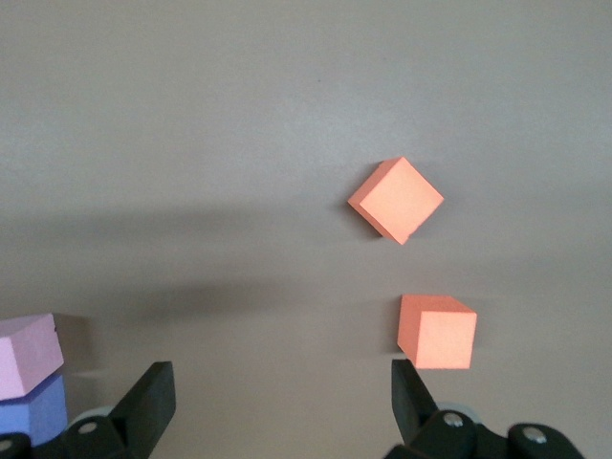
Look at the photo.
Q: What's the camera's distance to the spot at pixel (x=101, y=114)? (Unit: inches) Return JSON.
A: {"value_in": 14.7}
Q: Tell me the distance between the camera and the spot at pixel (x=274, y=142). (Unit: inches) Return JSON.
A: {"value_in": 15.5}
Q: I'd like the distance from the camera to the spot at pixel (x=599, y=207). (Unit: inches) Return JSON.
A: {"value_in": 17.3}
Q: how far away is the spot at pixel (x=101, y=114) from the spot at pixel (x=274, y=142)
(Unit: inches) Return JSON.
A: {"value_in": 7.0}
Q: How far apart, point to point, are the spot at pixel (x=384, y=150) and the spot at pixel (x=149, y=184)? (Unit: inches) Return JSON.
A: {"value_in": 10.0}
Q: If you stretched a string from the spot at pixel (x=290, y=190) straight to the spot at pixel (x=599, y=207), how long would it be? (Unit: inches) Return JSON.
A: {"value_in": 14.5}
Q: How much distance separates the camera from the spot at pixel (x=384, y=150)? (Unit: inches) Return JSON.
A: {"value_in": 16.0}
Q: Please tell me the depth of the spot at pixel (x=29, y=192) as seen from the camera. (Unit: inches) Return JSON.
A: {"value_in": 14.9}
